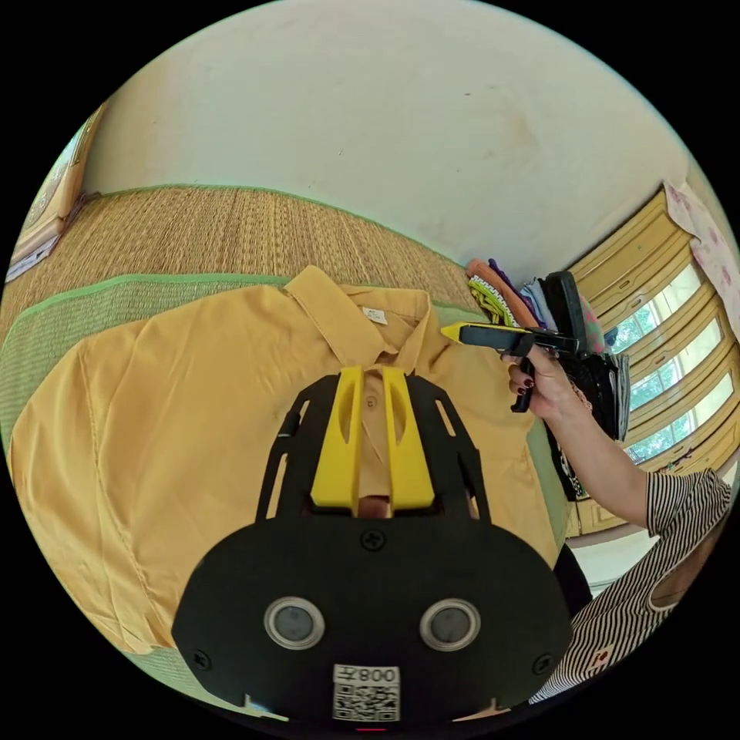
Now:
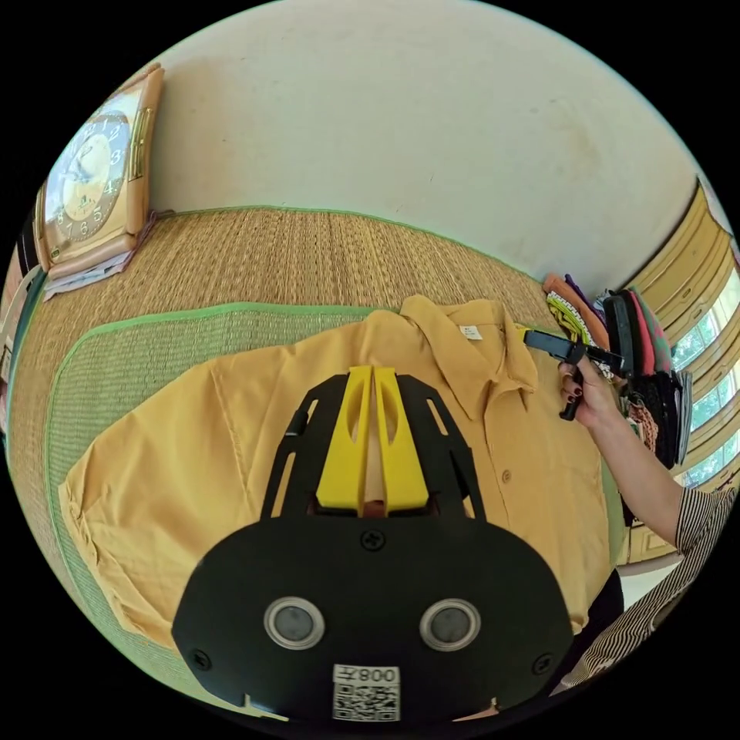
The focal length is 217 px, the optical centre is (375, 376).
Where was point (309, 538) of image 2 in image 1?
on the gripper
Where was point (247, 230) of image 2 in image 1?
[154, 207]
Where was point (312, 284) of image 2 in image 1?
[198, 254]
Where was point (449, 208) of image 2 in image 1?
[364, 186]
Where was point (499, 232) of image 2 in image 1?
[419, 213]
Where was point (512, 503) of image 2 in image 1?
hidden
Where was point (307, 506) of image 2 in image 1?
on the gripper
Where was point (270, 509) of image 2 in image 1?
on the gripper
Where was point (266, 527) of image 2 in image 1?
on the gripper
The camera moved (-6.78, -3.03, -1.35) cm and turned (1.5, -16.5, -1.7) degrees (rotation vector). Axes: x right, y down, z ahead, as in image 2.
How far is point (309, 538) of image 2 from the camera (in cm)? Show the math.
Same point in image 1: it moves with the camera, so can't triangulate
Depth by eye ~ 4.7 cm
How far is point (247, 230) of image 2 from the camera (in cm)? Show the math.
Same point in image 1: (154, 207)
Lens distortion: too large to triangulate
Depth by eye ~ 25.9 cm
